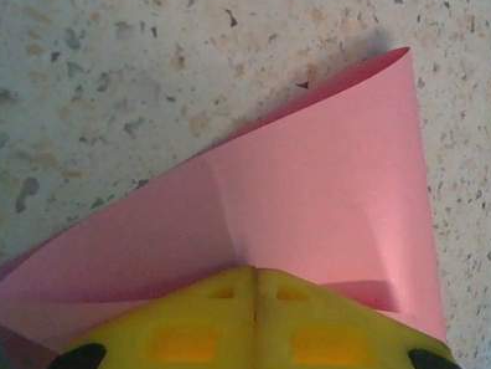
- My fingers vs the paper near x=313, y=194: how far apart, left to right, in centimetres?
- 1.2 cm right
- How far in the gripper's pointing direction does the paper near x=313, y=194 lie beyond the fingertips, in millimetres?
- 15 mm
